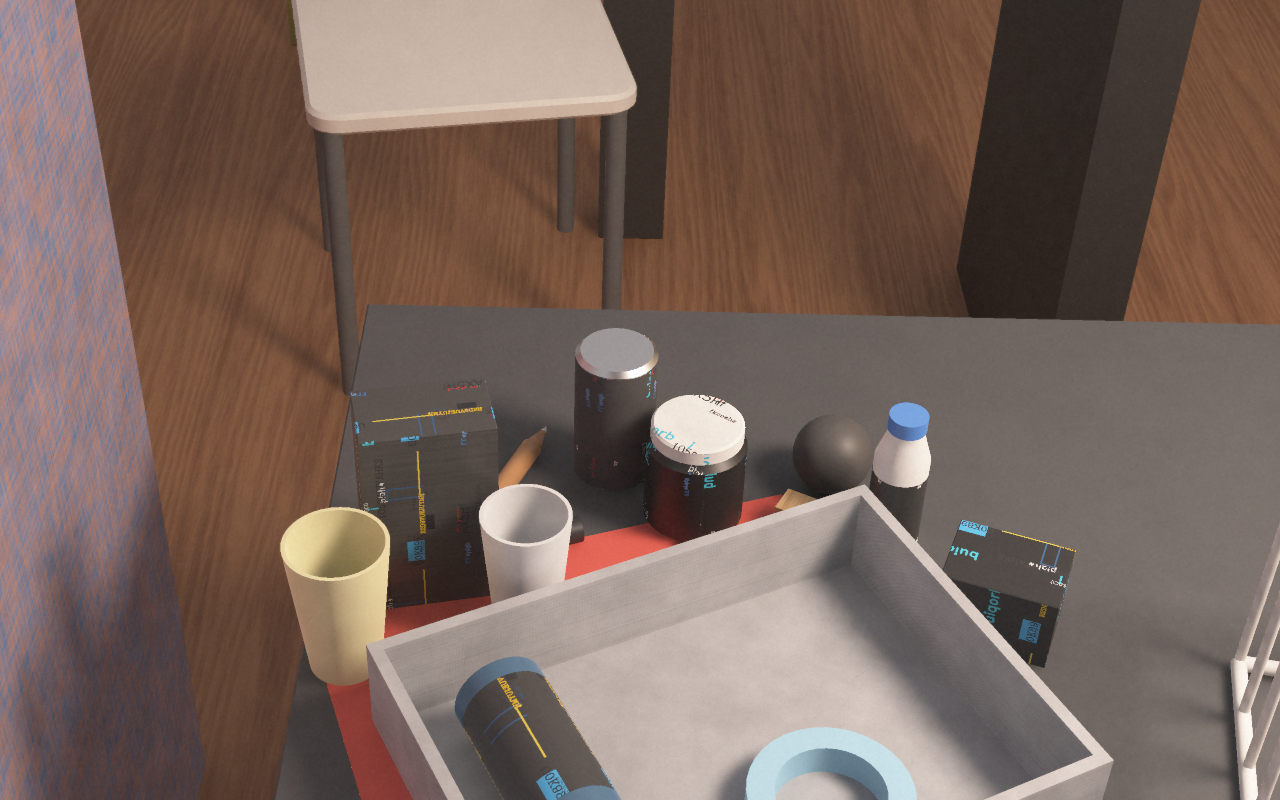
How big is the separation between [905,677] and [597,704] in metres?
0.226

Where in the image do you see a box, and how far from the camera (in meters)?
(428,483), 1.297 meters

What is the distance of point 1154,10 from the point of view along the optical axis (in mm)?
2039

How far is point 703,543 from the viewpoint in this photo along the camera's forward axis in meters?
1.323

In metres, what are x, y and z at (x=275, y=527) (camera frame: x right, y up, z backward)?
(-0.481, -0.168, -2.399)

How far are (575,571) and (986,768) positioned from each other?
1.138 ft

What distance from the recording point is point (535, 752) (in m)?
1.172

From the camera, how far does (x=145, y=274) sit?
2850mm

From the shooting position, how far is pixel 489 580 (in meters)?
1.310

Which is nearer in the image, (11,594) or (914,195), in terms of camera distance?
(11,594)

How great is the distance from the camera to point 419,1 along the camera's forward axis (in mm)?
2607

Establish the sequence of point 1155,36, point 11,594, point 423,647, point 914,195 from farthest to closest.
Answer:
point 914,195 → point 1155,36 → point 11,594 → point 423,647

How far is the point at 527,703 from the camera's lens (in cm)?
120.3

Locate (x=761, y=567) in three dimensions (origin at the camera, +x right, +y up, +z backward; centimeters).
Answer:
(9.1, -12.6, -136.7)

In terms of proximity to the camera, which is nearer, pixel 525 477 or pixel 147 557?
pixel 525 477

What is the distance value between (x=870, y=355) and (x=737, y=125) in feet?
5.601

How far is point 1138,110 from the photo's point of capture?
2.118 metres

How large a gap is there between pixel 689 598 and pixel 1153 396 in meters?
0.512
